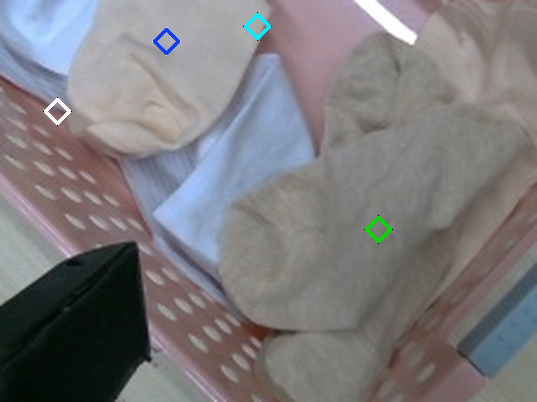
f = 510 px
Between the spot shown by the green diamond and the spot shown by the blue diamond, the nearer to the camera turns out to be the spot shown by the green diamond.
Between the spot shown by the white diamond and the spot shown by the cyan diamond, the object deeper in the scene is the spot shown by the white diamond.
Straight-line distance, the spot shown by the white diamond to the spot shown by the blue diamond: 2.8 in.
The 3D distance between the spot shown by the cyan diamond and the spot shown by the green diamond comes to 4.2 in.
